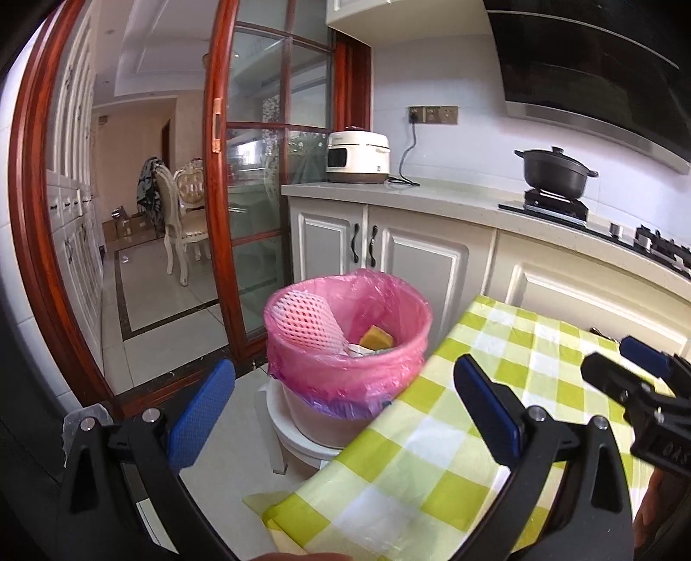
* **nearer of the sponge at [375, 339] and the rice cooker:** the sponge
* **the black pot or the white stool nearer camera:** the white stool
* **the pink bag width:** 20 cm
